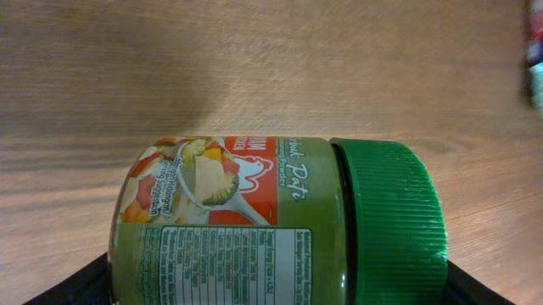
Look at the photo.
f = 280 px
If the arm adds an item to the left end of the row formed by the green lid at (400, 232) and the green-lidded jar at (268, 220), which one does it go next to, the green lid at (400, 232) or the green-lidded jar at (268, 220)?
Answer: the green-lidded jar
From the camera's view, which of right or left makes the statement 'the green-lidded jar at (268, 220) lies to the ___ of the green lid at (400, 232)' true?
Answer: left
